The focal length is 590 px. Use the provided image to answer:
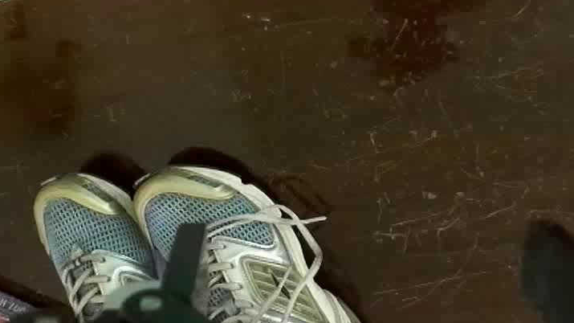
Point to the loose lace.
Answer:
(285, 221)

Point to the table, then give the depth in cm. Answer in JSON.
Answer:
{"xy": [303, 63], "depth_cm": 48.7}

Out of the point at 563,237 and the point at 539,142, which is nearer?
the point at 563,237

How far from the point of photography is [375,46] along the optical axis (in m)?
0.47

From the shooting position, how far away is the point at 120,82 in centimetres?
52.5

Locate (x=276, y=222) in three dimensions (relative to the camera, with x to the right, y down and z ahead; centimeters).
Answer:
(-0.9, 5.0, 47.9)

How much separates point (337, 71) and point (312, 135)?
5.8 cm

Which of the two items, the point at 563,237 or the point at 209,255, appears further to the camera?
the point at 209,255

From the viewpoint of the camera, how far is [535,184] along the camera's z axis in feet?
1.57

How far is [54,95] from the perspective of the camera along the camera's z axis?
54.1 cm

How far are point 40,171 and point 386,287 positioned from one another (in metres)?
0.35

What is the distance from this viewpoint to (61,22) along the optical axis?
0.52 metres

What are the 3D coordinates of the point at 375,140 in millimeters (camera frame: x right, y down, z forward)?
(73, -18, 494)

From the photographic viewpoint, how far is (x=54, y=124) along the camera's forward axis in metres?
0.55

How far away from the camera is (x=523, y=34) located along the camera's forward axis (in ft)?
1.48

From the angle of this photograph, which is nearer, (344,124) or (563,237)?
(563,237)

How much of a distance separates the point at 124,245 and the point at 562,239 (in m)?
0.41

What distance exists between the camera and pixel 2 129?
56.1 centimetres

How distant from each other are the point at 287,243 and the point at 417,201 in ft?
0.38
